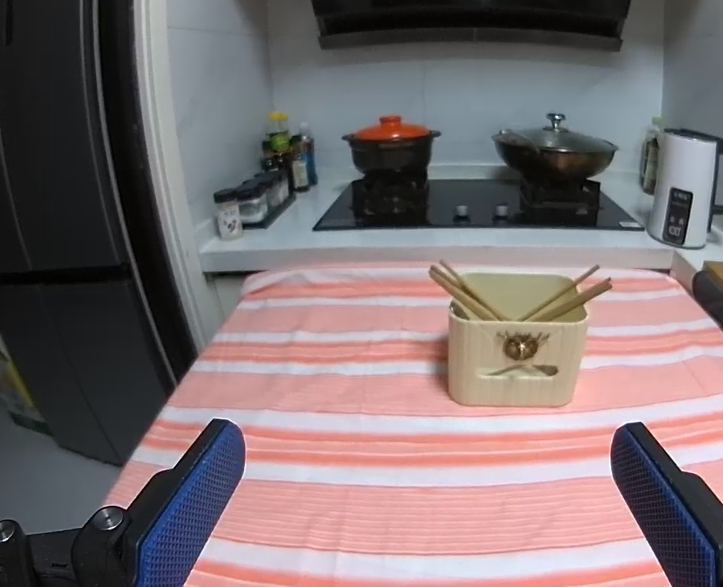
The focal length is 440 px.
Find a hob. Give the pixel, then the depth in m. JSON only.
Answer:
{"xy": [479, 205], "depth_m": 1.035}

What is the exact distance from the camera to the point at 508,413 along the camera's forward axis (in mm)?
495

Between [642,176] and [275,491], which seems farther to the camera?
[642,176]

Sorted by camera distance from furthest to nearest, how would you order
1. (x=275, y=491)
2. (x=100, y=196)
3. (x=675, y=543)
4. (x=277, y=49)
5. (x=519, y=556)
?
(x=277, y=49) > (x=100, y=196) > (x=275, y=491) > (x=519, y=556) > (x=675, y=543)

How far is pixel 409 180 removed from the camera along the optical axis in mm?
1080

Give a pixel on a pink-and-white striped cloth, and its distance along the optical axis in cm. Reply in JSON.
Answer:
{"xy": [415, 505], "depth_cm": 39.7}

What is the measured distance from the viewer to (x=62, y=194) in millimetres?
876

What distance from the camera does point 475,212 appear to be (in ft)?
3.248

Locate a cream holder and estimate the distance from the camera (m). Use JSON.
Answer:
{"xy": [515, 358], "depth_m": 0.467}

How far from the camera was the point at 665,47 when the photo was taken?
0.965m

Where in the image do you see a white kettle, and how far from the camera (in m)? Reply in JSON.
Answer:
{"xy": [689, 187], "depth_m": 0.675}

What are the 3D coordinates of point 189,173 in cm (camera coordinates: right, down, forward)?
(-38.3, -26.0, 88.9)

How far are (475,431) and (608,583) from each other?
0.769ft

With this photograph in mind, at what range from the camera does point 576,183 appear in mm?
957

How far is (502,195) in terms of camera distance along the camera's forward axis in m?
1.100

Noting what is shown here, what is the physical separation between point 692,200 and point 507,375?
0.594 meters

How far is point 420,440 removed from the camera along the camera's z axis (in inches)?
18.67

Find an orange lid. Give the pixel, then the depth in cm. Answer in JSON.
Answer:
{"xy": [390, 131], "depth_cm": 101.4}

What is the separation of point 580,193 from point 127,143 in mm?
1035

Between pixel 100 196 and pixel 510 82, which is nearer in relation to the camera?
pixel 100 196

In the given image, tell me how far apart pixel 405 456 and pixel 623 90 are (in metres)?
1.277

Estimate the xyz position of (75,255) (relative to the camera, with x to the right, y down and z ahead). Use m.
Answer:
(-0.737, -0.098, 0.950)

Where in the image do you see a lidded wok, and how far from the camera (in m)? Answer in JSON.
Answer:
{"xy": [553, 149], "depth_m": 0.866}
